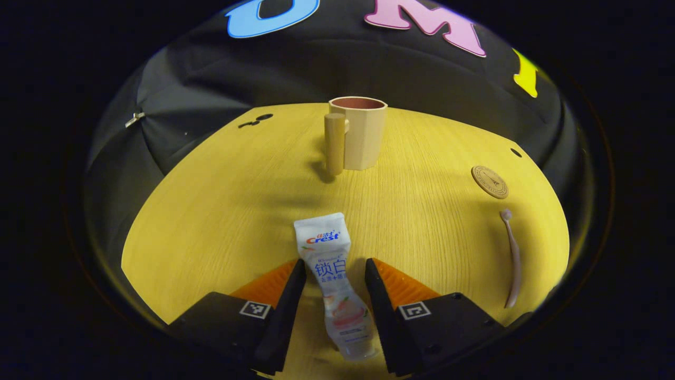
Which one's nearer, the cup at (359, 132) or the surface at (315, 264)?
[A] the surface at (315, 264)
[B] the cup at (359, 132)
[A]
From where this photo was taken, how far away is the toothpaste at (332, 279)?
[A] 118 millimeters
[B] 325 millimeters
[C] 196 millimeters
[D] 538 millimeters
[A]
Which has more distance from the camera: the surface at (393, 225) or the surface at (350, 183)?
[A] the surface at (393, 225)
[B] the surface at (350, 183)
[B]
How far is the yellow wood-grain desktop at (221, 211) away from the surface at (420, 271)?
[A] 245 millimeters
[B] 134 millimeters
[A]
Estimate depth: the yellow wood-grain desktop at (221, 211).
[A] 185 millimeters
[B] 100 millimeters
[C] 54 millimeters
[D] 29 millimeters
[A]
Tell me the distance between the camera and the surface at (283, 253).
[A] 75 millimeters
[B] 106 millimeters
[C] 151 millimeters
[C]
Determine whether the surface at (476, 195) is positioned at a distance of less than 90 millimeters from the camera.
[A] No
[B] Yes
[A]
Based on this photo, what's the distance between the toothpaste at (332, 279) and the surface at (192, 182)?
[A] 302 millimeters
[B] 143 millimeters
[A]
